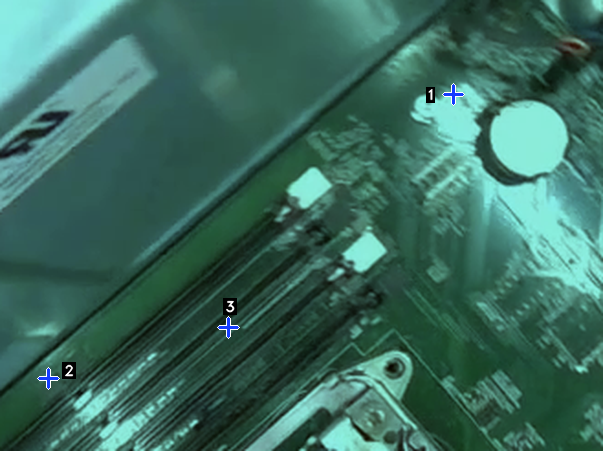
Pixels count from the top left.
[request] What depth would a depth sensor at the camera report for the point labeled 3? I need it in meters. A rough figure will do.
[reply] 0.19
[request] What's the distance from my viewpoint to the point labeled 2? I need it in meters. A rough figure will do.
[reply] 0.19
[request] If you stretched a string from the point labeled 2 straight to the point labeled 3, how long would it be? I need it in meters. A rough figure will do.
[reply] 0.05
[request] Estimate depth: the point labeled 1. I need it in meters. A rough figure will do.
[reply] 0.20
